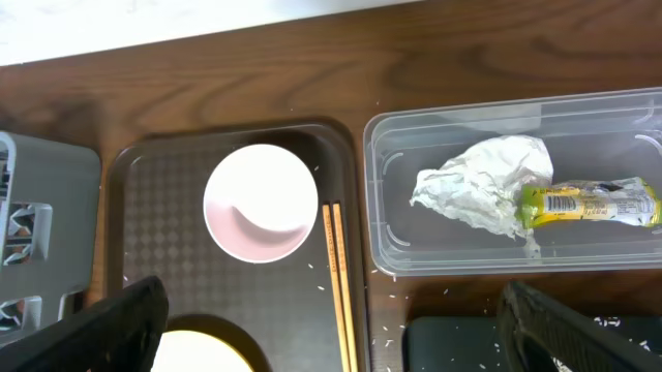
The true width of the pink bowl is 11.8 cm.
